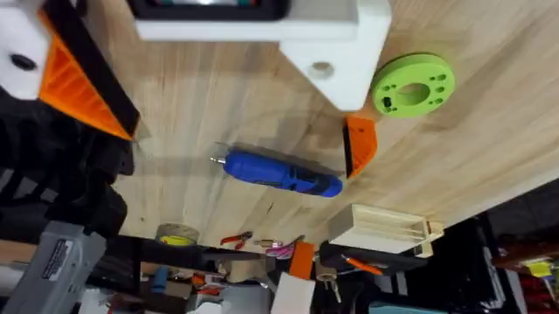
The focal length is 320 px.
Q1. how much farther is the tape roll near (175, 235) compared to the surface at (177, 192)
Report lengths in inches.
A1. 5.9

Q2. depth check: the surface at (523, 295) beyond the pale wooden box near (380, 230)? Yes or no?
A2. Yes.

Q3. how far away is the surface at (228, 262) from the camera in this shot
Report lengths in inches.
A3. 61.5

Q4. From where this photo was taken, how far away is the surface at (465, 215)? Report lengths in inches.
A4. 27.1

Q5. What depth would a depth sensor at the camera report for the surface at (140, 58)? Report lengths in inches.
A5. 14.1

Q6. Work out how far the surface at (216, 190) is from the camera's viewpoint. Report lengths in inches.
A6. 24.7

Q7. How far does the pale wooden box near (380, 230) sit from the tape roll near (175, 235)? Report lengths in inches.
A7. 19.2

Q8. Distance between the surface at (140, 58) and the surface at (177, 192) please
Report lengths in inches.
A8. 13.5

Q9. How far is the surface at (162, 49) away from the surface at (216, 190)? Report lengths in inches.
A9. 13.3

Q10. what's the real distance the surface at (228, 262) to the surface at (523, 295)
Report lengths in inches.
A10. 132.0

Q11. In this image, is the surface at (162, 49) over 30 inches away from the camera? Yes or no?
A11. No.

